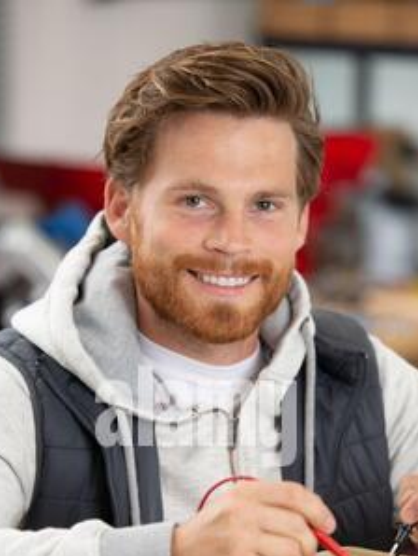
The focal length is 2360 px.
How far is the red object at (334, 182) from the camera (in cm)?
413.3
